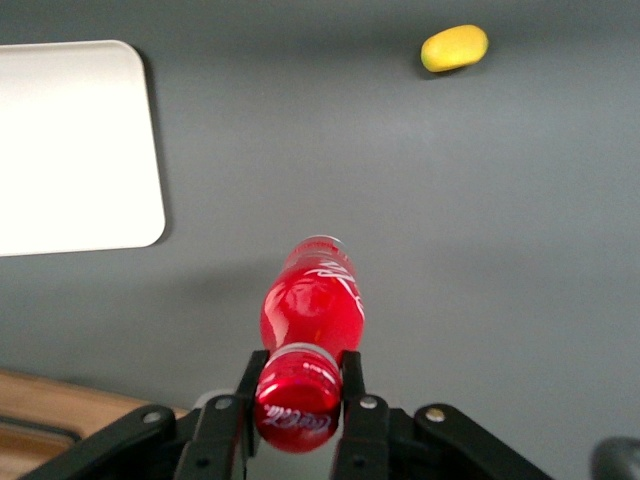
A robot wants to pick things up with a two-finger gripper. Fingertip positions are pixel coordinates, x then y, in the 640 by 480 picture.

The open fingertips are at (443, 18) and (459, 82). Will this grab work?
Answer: Yes

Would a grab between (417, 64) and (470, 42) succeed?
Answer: No

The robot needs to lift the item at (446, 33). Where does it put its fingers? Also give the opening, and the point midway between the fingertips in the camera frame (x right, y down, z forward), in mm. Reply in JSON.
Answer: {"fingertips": [[447, 23], [454, 77]], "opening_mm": 67, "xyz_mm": [165, -247, 499]}

